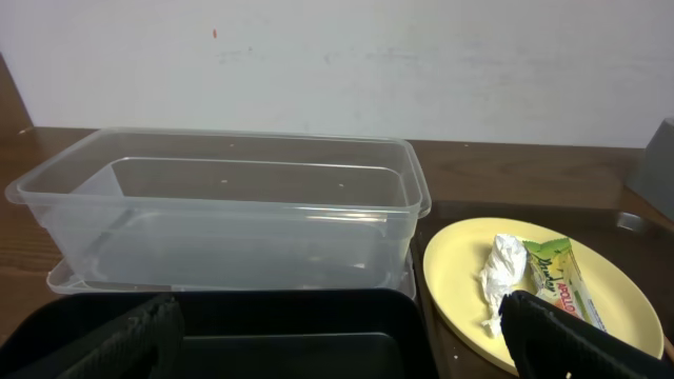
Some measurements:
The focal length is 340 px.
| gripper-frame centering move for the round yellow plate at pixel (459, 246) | Right: 12.2 cm, down: 13.3 cm. |
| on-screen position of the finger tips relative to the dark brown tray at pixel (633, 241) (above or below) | Below. |
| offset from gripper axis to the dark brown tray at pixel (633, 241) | Right: 33.4 cm, down: 14.9 cm. |
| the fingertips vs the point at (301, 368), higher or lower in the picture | Higher. |
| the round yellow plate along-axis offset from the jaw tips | 21.7 cm. |
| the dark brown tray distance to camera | 38.4 cm. |
